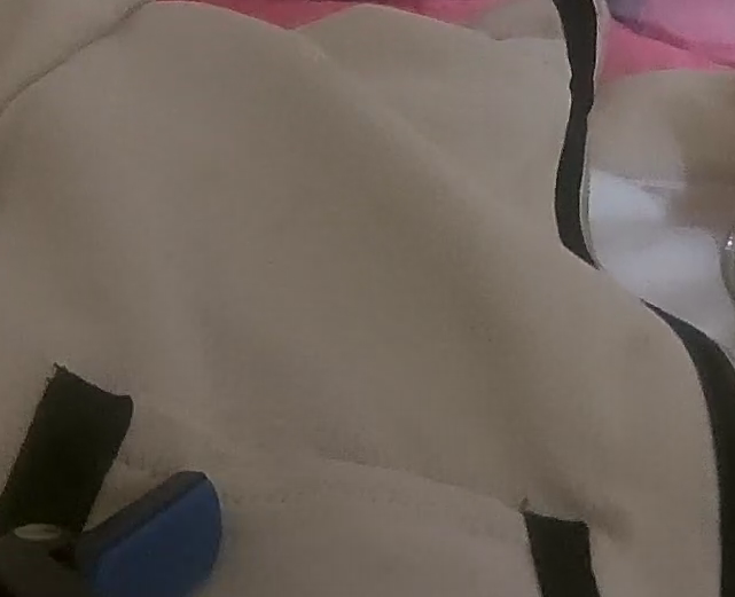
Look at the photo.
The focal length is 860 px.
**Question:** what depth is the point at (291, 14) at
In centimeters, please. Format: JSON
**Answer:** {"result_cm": 37.4}

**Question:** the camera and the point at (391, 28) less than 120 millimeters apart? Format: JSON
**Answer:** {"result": false}

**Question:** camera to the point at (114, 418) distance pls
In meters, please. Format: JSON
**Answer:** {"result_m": 0.152}

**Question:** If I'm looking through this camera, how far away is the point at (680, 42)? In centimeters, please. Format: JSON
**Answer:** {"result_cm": 52.0}

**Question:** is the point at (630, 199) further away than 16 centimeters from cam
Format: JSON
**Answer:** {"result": true}

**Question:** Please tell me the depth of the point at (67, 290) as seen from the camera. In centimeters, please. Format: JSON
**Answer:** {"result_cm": 16.8}

